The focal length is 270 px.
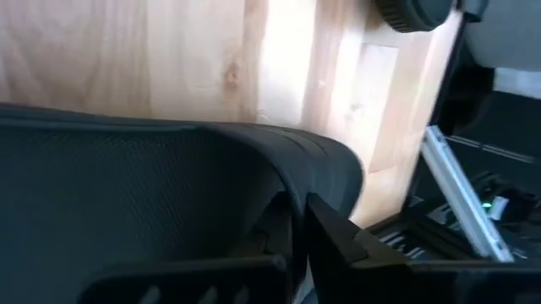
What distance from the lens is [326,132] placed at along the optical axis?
207 mm

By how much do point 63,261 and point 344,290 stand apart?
13.3cm

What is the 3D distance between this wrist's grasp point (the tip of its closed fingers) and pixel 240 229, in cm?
6.3

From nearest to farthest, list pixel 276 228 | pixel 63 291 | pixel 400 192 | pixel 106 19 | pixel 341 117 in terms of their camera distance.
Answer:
1. pixel 276 228
2. pixel 106 19
3. pixel 63 291
4. pixel 341 117
5. pixel 400 192

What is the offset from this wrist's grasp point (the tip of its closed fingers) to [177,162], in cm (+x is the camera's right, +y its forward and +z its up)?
(-5.7, 2.5, 1.5)

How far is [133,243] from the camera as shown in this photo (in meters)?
0.14

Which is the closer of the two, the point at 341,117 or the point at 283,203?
the point at 283,203

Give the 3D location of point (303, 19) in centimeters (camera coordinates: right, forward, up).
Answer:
(1.8, 15.9, 7.9)

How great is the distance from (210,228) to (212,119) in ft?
0.20

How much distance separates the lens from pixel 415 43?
231mm

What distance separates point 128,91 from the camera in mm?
121

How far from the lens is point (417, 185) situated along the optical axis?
1.060ft

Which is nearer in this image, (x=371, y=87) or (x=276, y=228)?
(x=276, y=228)

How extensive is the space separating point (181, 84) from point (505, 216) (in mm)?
527

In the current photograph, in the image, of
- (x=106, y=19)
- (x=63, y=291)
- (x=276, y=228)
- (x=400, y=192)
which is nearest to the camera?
(x=276, y=228)

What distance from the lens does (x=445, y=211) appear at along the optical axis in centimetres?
29.6

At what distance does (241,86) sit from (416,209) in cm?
26.7

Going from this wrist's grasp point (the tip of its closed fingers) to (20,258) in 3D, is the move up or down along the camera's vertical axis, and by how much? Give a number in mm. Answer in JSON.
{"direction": "down", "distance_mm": 26}

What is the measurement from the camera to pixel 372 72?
8.34 inches

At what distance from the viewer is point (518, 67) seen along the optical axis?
0.65m

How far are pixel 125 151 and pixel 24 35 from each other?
53mm

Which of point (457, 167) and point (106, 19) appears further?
point (457, 167)

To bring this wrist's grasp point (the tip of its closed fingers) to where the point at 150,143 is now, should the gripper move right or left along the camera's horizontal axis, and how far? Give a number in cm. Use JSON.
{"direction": "left", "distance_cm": 6.7}

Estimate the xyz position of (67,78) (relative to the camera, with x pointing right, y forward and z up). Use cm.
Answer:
(-8.1, 10.7, 3.0)

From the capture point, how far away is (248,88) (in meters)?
0.15

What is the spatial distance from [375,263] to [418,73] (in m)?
0.24

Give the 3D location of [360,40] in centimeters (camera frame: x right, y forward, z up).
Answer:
(6.2, 19.2, 8.0)
